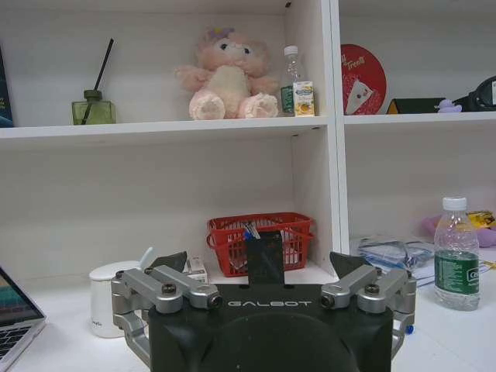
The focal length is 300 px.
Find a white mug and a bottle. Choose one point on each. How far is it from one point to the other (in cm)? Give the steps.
White mug: pixel (102, 318), depth ≈ 45.7 cm
Bottle: pixel (455, 238), depth ≈ 47.6 cm
Offset across the image ≈ 56.2 cm
Depth offset = 47.6 − 45.7 = 1.9 cm
Distance = √(offset across the image² + depth offset²) = √(56.2² + 1.9²) = 56.2 cm
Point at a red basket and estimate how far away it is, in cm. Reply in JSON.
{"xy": [226, 239], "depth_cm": 67.3}
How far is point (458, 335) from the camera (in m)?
0.411
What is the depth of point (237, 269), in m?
0.690
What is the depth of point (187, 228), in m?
0.831
